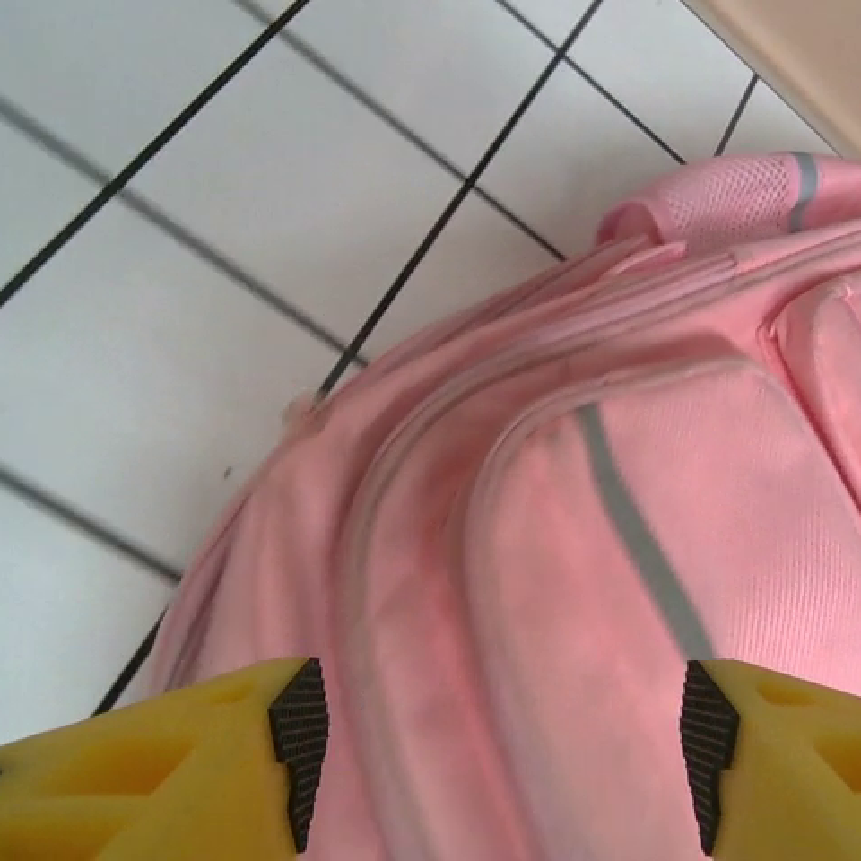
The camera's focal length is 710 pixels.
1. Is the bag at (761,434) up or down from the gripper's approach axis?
down
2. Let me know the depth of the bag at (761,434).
about 8.9 in
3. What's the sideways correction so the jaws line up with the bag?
right: 3.3 in
